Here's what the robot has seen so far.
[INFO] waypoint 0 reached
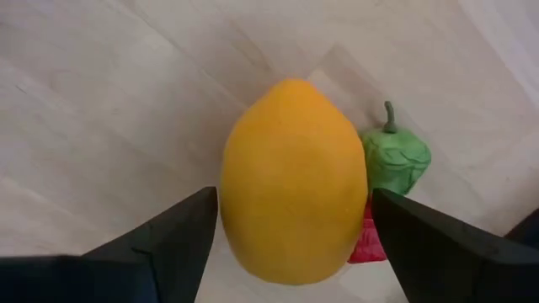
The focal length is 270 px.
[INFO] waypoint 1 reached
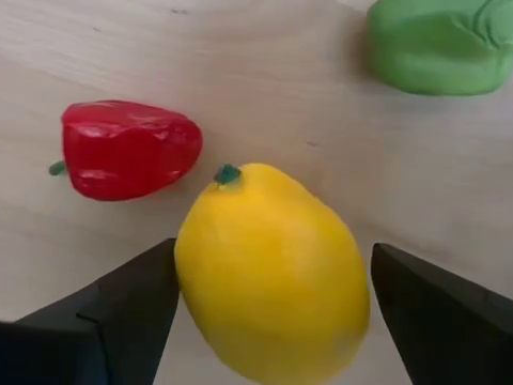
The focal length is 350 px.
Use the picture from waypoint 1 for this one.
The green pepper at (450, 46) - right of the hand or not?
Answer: Yes
